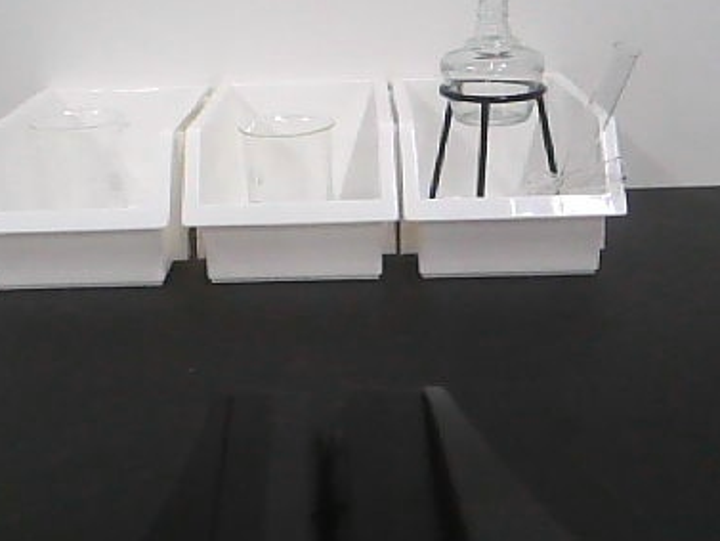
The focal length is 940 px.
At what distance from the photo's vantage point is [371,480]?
0.10 m

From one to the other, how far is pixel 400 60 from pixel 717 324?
37.5cm

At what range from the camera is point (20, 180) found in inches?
28.79

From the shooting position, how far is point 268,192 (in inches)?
28.38

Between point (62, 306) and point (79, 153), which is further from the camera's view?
point (79, 153)

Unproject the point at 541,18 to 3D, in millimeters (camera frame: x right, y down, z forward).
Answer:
(162, -225, 836)

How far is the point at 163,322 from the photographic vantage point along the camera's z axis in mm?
637

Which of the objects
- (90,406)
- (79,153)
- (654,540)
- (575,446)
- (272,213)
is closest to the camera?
(654,540)

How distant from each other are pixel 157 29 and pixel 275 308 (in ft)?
1.08

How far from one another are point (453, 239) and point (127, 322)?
0.773 feet

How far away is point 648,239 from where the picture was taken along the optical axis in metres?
0.76

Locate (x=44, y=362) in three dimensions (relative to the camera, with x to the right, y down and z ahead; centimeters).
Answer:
(-19.5, 5.7, 58.5)

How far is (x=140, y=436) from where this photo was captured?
50.5 cm

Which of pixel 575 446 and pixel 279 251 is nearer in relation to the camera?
pixel 575 446

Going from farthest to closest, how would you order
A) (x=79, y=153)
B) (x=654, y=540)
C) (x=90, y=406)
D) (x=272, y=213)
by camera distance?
(x=79, y=153) → (x=272, y=213) → (x=90, y=406) → (x=654, y=540)

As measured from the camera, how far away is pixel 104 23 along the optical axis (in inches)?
32.72

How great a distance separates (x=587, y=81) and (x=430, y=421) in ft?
2.62

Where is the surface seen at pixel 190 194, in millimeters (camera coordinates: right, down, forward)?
(-120, -54, 663)

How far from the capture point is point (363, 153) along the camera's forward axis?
747 millimetres

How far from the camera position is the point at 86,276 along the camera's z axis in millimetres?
692

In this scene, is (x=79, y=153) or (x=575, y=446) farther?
(x=79, y=153)

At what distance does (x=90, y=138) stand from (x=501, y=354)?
44.2cm

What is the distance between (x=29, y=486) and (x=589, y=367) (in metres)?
0.32
